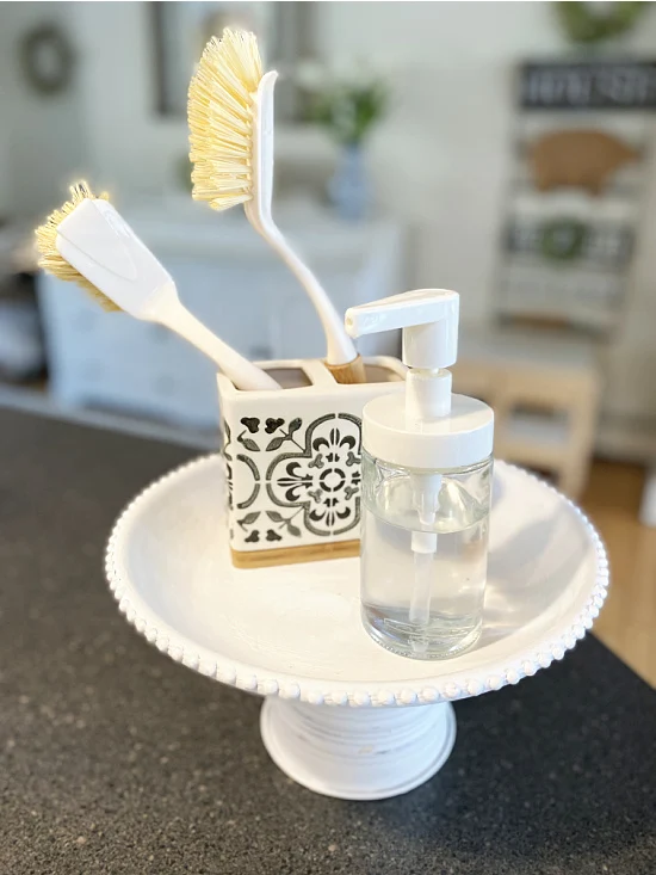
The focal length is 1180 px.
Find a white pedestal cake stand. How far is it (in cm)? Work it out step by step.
Location: (325, 635)
Endpoints: (121, 607), (582, 635)
Apparent size = sqrt((582 - 121)^2 + (635 - 607)^2) = 462 px
Actual size: about 25.5 cm
Depth = focal length * actual size / apparent size = 1180 * 25.5 / 462 = 65.1 cm
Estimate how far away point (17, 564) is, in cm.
85.1
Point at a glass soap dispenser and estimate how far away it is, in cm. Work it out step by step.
Location: (424, 486)
Endpoints: (420, 289), (427, 658)
Apparent size = sqrt((427 - 420)^2 + (658 - 289)^2) = 369 px
Actual size: about 19.0 cm
Depth = focal length * actual size / apparent size = 1180 * 19.0 / 369 = 60.8 cm
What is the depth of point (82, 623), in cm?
78.4
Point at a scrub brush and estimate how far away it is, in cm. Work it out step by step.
Location: (251, 166)
Endpoints: (205, 47), (339, 381)
Apparent size = sqrt((339 - 205)^2 + (381 - 47)^2) = 360 px
Actual size: about 19.0 cm
Depth = focal length * actual size / apparent size = 1180 * 19.0 / 360 = 62.3 cm
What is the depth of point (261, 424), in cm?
64.5
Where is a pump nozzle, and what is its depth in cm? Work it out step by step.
Location: (418, 344)
Endpoints: (400, 295), (444, 416)
Apparent size = sqrt((444 - 400)^2 + (416 - 295)^2) = 129 px
Actual size: about 6.3 cm
Depth = focal length * actual size / apparent size = 1180 * 6.3 / 129 = 57.6 cm
